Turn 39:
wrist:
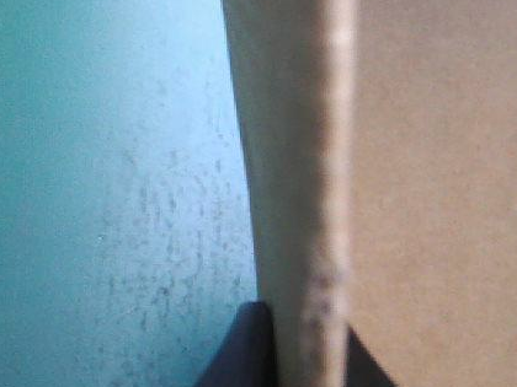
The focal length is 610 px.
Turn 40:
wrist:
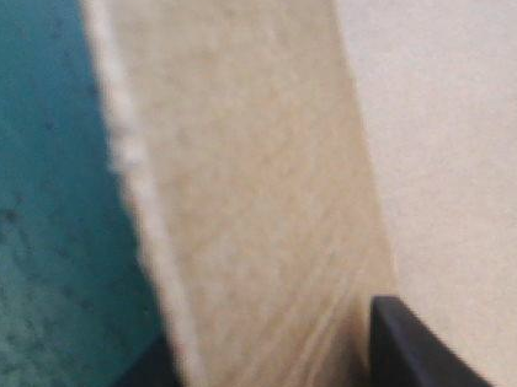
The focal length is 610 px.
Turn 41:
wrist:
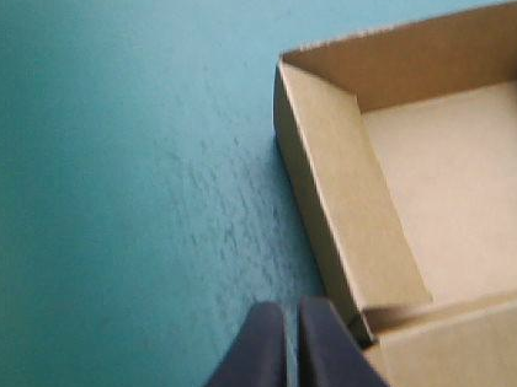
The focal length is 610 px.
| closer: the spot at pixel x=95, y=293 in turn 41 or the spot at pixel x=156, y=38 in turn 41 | spot at pixel x=95, y=293 in turn 41 |
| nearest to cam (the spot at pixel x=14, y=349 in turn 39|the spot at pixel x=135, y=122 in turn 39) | spot at pixel x=14, y=349 in turn 39 |
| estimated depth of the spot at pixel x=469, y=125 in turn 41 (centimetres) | 51.3 |
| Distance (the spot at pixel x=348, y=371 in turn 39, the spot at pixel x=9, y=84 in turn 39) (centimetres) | 33.6 |
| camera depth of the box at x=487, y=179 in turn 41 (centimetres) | 49.3 |
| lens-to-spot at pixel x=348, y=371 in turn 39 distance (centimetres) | 8.8 |
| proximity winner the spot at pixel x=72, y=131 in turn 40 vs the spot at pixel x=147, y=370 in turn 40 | spot at pixel x=147, y=370 in turn 40 |
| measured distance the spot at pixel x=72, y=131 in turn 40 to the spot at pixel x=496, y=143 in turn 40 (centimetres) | 12.3 |
